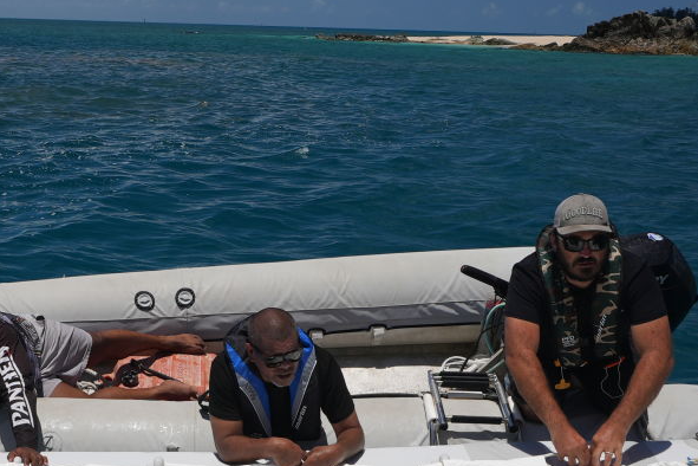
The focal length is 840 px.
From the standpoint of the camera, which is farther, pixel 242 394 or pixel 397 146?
pixel 397 146

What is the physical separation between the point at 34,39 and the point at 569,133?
52.6 meters

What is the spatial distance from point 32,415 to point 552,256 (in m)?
2.22

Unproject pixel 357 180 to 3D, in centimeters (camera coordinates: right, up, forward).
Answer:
(8, 77, 1296)

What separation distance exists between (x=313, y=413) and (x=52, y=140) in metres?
13.1

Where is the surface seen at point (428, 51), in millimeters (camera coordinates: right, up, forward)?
(6003, 14616, 73089)

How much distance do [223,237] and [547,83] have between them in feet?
92.9

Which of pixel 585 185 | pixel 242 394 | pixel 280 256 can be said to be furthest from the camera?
pixel 585 185

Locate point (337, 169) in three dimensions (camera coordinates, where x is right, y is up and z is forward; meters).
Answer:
(-0.24, 0.99, 13.74)

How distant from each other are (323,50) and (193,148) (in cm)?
5469

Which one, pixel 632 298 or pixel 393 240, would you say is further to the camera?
pixel 393 240

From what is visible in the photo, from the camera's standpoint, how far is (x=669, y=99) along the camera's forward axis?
29.2 m

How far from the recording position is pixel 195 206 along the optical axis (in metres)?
10.8

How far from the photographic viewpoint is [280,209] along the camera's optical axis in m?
10.8

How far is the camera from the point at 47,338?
4.18m

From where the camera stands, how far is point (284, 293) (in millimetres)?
4981

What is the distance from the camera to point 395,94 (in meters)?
28.9

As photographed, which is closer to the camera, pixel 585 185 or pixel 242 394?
pixel 242 394

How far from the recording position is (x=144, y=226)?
979 centimetres

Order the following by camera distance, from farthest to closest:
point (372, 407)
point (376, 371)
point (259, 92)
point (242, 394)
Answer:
point (259, 92)
point (376, 371)
point (372, 407)
point (242, 394)

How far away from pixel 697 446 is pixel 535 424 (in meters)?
0.62

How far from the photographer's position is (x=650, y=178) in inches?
577

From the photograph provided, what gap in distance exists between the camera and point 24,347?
3491 mm
